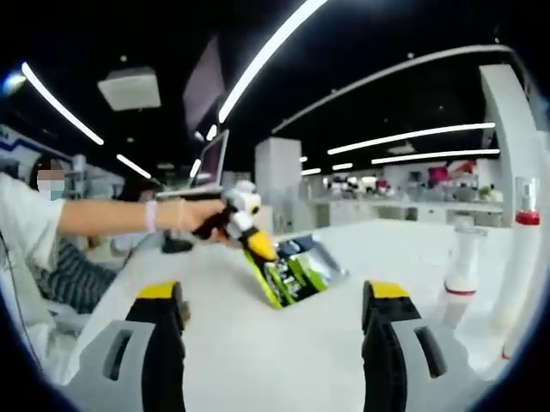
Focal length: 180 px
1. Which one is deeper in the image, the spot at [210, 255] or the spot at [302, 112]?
spot at [302, 112]
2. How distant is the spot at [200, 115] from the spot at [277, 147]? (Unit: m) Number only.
4.30
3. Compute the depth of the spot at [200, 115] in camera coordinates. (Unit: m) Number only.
0.76
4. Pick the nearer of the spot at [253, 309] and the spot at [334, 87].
spot at [253, 309]
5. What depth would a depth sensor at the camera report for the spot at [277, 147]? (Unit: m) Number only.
4.88
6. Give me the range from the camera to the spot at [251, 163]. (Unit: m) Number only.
5.70
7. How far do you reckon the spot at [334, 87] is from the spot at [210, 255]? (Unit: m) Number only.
3.32
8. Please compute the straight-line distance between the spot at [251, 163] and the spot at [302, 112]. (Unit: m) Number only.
2.66
